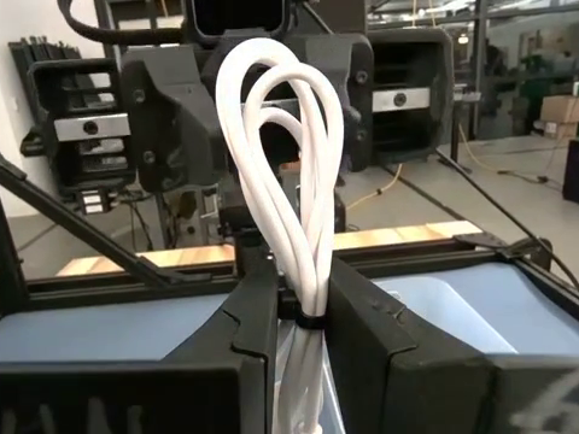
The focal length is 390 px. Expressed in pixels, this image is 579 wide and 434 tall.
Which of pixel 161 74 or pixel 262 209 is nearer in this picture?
pixel 262 209

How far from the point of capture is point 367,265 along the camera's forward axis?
0.575m

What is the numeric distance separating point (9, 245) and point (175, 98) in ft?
1.735

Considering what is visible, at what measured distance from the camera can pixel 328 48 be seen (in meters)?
0.166

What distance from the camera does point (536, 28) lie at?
4411 millimetres

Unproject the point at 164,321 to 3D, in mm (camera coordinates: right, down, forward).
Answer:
(-163, 136, 503)

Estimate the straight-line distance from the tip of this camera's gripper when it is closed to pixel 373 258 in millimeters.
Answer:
509

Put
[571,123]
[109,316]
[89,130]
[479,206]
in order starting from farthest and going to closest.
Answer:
[571,123]
[479,206]
[109,316]
[89,130]

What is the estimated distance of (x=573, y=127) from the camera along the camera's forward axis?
4.361 meters

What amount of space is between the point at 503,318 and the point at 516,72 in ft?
16.582

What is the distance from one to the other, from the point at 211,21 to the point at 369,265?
0.447 m

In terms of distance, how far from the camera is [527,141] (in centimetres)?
474.2

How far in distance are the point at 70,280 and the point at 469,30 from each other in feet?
16.232

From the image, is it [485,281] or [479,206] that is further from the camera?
[479,206]

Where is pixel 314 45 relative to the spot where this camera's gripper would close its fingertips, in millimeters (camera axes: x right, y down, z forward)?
(6, -90, 56)

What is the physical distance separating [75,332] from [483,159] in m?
4.581

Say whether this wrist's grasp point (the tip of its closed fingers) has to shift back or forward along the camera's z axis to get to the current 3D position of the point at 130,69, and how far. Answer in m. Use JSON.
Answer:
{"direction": "forward", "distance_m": 0.047}

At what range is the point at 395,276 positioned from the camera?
0.566 metres

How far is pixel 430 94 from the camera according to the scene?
0.629ft

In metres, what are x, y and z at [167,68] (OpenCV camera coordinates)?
(-0.051, -0.062, 0.158)

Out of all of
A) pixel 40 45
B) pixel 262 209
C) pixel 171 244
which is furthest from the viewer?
pixel 40 45

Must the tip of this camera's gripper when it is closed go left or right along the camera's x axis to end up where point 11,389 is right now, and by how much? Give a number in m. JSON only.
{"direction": "left", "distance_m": 0.029}

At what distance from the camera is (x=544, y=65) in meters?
4.551

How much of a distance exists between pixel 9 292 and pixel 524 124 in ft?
17.923

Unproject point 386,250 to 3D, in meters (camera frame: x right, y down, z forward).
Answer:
(0.149, 0.051, 0.615)

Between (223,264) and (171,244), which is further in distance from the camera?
(171,244)

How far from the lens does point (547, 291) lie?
482 mm
